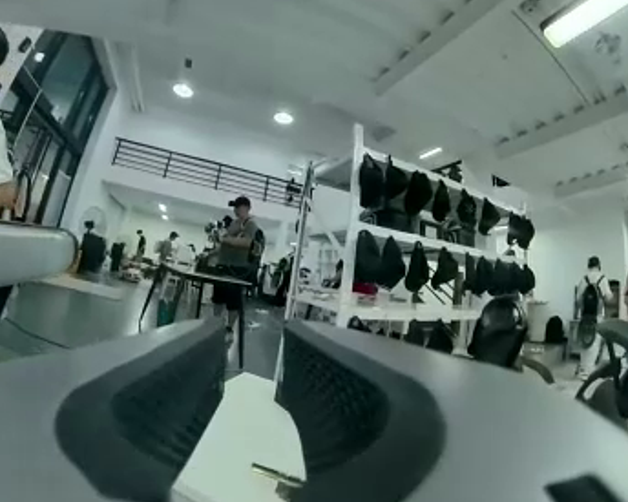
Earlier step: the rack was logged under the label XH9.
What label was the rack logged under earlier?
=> The rack was logged under the label XH9.
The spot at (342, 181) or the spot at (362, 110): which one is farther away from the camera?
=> spot at (362, 110)
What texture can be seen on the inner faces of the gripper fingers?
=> A bumpy, grid-like texture
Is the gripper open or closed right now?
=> The gripper is open, with a gap between its two fingers.
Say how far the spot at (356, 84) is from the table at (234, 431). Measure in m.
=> 2.74
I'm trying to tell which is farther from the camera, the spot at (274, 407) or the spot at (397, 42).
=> spot at (397, 42)
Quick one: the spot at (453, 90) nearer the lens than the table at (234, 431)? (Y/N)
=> N
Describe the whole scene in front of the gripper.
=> The view is of a large, bright indoor workspace with white walls, ceiling lights and a railed upper level. A white shelving rack holds rows of dark hanging items, and several people are standing around the room, some near tables. The dark gripper fingers are in the foreground, above a pale surface.
